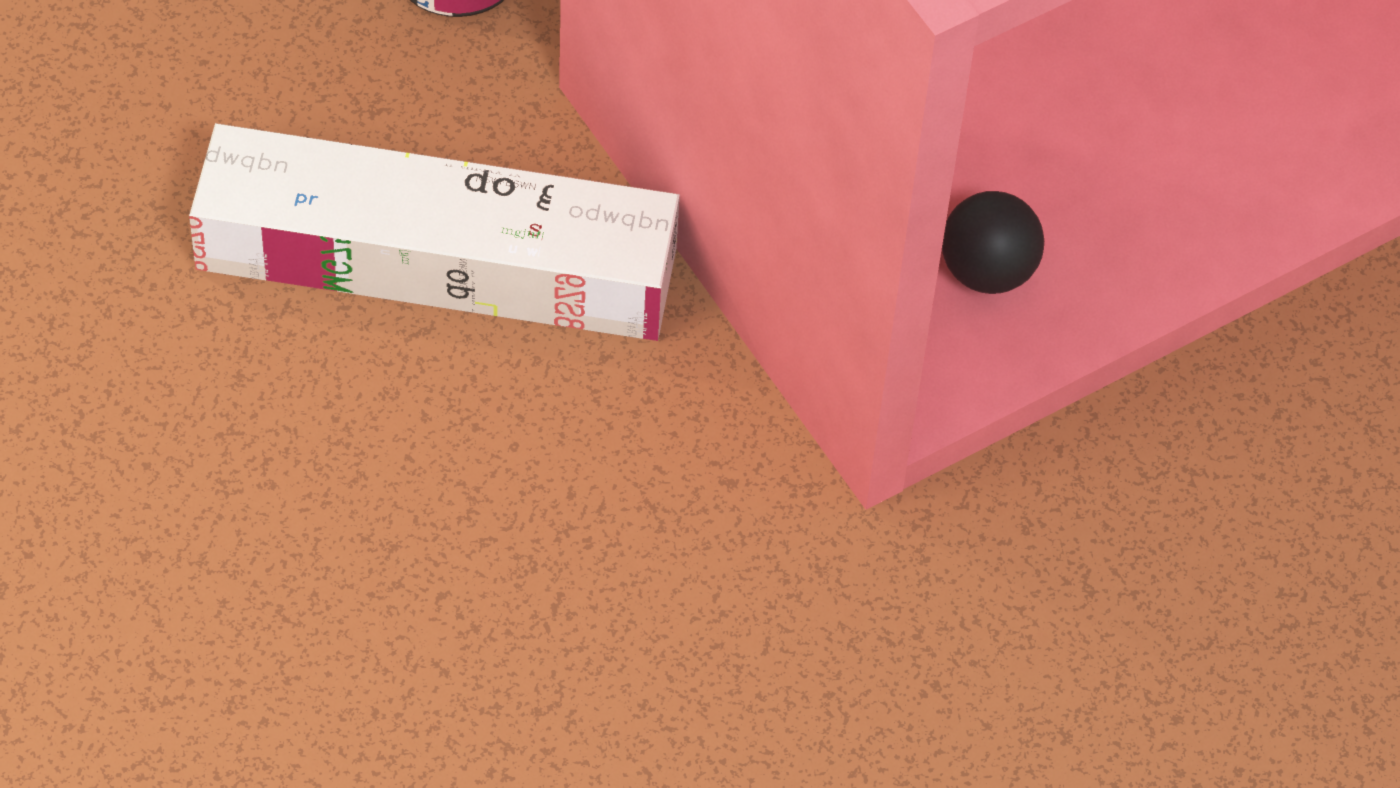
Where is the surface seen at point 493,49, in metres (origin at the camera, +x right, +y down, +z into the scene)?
(-0.084, -0.141, 1.626)

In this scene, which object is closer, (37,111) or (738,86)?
(738,86)

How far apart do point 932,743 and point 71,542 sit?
33.1 centimetres

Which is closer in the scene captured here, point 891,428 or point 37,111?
point 891,428

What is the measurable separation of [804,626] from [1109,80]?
277mm

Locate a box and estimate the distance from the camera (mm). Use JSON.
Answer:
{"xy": [435, 231], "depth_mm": 1529}

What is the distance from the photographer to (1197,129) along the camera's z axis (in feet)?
5.240

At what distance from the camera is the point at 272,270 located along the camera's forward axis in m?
1.552

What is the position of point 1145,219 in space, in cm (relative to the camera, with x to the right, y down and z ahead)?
(17.6, -6.9, 157.2)

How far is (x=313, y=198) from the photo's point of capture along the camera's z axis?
5.036 feet

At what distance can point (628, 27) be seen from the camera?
1.514m

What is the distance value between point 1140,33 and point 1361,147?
0.102 meters

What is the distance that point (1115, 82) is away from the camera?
1.608 m

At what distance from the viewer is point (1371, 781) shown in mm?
1460

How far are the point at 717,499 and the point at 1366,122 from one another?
314 millimetres

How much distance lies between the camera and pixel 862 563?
150.1 centimetres

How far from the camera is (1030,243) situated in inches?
60.00
